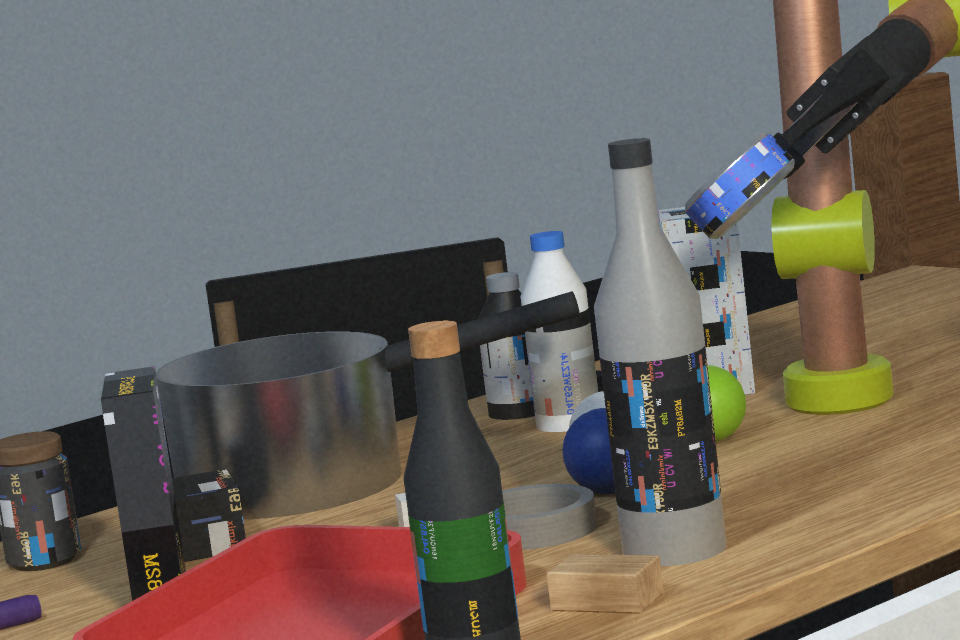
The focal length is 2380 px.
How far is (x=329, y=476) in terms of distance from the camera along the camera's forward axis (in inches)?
77.49

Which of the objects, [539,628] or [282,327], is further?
[282,327]

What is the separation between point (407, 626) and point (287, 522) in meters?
0.421

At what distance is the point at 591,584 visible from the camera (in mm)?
1610

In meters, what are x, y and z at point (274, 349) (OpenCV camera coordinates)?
(-0.184, 0.026, 2.136)

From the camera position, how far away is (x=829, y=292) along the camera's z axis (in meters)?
2.070

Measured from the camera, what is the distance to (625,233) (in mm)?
1679

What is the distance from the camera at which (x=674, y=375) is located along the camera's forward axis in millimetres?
1673

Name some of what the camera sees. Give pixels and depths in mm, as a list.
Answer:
- bottle (656,380): 1672 mm

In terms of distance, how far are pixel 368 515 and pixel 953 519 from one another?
47.8 centimetres

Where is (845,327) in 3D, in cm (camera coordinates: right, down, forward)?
(31.9, 0.7, 207.7)

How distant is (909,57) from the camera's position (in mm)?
1899

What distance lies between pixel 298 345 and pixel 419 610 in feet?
2.022

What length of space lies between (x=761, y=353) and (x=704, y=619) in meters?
0.802

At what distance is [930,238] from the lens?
325.9 centimetres

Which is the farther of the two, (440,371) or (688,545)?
(688,545)

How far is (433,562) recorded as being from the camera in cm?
146.5

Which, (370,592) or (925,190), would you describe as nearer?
(370,592)
